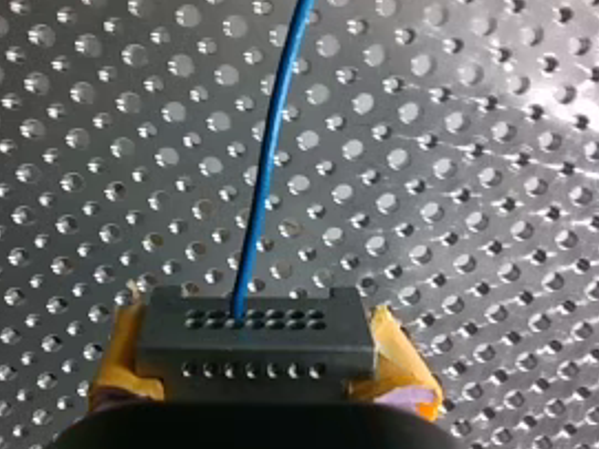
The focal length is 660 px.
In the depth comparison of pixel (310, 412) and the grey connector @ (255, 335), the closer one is pixel (310, 412).
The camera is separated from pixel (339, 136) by twenty-nine centimetres.
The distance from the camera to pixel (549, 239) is thirty-one centimetres.
